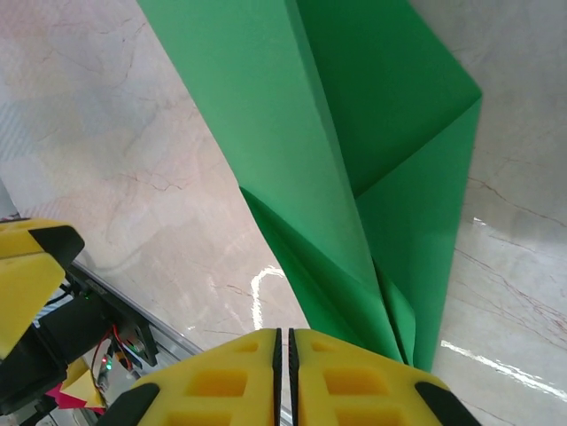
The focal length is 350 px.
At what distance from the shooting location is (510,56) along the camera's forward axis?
83 mm

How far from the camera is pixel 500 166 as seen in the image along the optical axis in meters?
0.094

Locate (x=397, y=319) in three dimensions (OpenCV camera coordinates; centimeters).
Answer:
(4.2, 3.7, 12.3)

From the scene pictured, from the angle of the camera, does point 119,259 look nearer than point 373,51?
No

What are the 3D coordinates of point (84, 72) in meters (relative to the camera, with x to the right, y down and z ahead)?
(-0.123, -0.090, 0.219)

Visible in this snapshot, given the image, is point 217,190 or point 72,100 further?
point 72,100

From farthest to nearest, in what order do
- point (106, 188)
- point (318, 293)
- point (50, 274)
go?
point (106, 188)
point (50, 274)
point (318, 293)

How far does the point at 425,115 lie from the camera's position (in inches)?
3.86

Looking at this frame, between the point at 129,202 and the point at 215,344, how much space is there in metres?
0.127

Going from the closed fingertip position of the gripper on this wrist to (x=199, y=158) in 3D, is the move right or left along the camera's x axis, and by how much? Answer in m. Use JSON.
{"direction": "left", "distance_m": 0.043}

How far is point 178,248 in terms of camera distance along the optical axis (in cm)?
24.1

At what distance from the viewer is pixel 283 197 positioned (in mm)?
132

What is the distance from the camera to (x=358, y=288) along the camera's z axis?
12.4cm

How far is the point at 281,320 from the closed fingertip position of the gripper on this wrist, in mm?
108

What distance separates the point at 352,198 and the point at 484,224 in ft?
0.131

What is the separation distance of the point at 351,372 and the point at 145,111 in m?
0.177

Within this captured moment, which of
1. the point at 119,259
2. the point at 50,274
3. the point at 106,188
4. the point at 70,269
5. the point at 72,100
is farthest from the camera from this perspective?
the point at 70,269

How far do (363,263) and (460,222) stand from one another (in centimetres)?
3.3

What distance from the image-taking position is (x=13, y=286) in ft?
0.483

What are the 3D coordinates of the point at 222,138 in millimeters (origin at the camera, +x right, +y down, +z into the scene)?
(-24, -32, 150)

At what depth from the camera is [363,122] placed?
0.111 m

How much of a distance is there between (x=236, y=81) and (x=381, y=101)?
4.8cm

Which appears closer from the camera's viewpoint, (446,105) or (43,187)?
(446,105)

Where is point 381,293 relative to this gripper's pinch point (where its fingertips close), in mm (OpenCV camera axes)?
(34, -7, 29)

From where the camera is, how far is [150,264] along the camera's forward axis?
286 millimetres

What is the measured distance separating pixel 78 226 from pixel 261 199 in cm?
31.2

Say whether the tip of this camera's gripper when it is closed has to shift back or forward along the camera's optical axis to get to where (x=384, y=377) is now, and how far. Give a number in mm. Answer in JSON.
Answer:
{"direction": "back", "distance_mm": 28}
